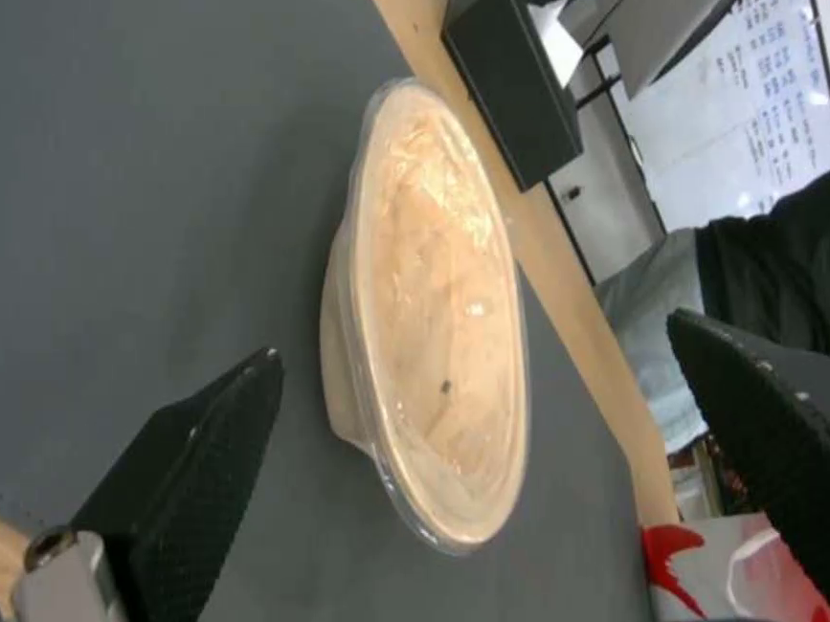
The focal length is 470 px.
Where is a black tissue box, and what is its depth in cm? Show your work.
Location: (489, 35)
Edge pixels: (469, 88), (547, 54)
Span in pixels = sqrt((547 - 469)^2 + (88 - 54)^2) = 85 px
Physical span: about 9.6 cm
Depth = focal length * physical span / span in pixels = 470 * 9.6 / 85 = 53.1 cm
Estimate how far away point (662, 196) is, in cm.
269.8
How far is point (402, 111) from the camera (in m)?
0.256
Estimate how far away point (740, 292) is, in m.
1.041
